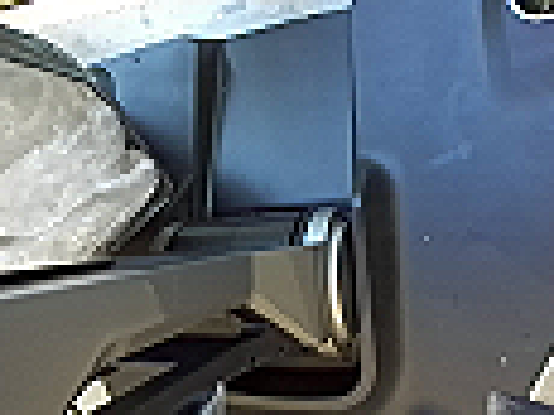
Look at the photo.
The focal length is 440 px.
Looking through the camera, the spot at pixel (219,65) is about 54.9cm away.
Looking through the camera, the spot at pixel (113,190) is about 31.5cm away.
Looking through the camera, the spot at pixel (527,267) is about 36.0cm away.
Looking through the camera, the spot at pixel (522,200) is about 36.7cm away.
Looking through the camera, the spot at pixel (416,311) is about 38.7cm away.
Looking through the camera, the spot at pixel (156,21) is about 86.3cm away.
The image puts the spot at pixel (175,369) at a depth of 25.5cm.
